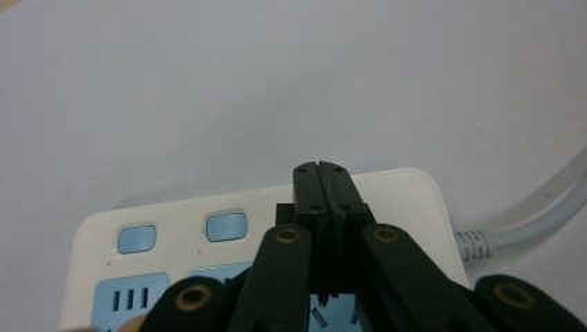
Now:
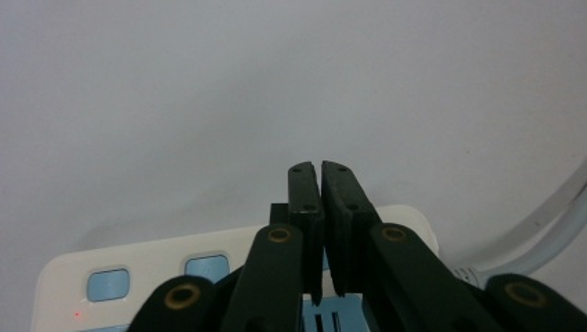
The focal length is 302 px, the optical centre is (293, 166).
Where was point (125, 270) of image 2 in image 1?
[152, 226]
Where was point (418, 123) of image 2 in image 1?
[428, 105]
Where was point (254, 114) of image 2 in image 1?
[272, 99]
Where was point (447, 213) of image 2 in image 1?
[458, 187]
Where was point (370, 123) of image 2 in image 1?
[381, 106]
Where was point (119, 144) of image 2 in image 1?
[150, 127]
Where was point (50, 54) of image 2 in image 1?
[93, 52]
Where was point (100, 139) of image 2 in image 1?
[133, 122]
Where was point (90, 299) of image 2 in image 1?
[120, 251]
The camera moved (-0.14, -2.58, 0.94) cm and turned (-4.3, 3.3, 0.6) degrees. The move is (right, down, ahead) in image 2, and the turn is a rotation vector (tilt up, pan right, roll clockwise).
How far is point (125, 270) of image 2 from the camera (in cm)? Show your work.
Same point in image 1: (152, 226)
Lens distortion: small
With the camera's turn undone = (152, 226) rotated by (4.3, -3.3, -0.6) degrees = (133, 206)
Disparity in y = 206 - 270 = -64 px
Pixels from centre = 206 - 166 = 40 px
Depth = (focal length × move down - pixels from centre × move ahead) / disparity = (302 × (-2.58) - 40 × 0.94) / (-64) = (-779.16 - 37.6) / (-64) = -816.76 / (-64) = 12.8 cm
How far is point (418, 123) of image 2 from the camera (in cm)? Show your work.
Same point in image 1: (428, 105)
Lens distortion: small
With the camera's turn undone = (428, 105) rotated by (4.3, -3.3, -0.6) degrees = (409, 81)
Disparity in y = 81 - 123 = -42 px
Pixels from centre = 81 - 166 = -85 px
Depth = (focal length × move down - pixels from centre × move ahead) / disparity = (302 × (-2.58) - (-85) × 0.94) / (-42) = (-779.16 - (-79.9)) / (-42) = -699.26 / (-42) = 16.6 cm
